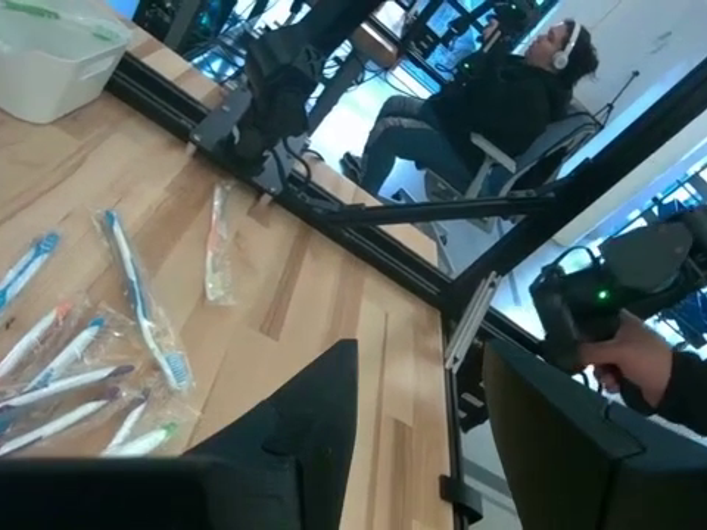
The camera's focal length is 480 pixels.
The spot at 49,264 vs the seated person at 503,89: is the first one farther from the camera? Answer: No.
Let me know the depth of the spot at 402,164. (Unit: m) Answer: 2.247 m.
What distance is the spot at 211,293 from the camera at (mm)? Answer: 473 mm.
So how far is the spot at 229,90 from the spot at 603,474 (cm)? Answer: 76.6 cm.
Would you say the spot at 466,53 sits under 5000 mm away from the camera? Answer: Yes.
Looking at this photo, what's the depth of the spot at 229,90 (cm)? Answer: 73.3 cm.
